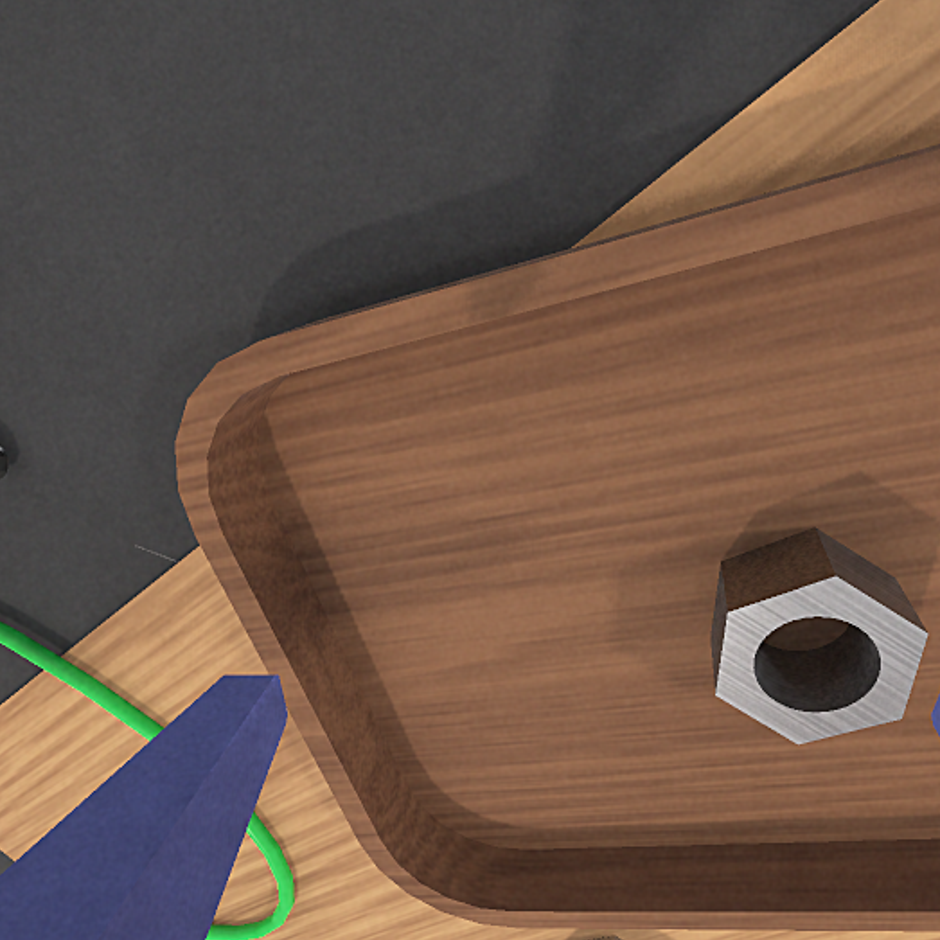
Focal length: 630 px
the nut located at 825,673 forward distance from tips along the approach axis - 1.9 inches
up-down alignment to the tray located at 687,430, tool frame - 0.4 inches up
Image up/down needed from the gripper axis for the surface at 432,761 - down
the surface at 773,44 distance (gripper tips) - 4.5 inches
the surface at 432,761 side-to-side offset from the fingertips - 1.7 inches to the left
